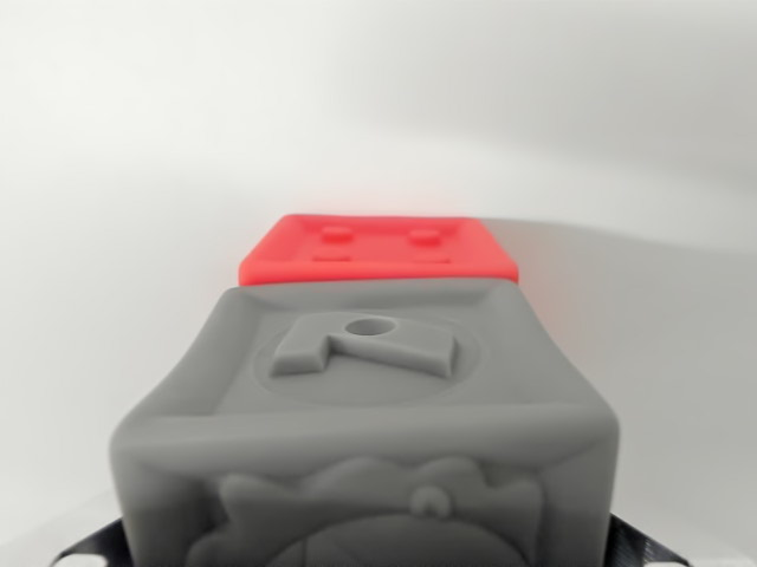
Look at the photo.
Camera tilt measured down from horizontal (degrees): 73
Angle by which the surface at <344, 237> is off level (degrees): 87
